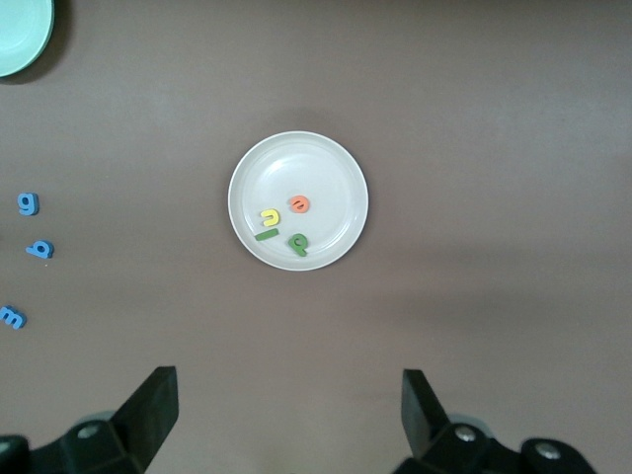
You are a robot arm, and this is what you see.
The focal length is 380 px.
The depth of the spot at pixel (56, 65) is 53.6 cm.
The spot at pixel (217, 115) appears at a camera distance of 54.4 cm.
The distance between the lens and the spot at pixel (22, 65) is 52.2 cm.
distance from the spot at pixel (22, 65) to the spot at pixel (307, 57) is roughly 39.3 cm
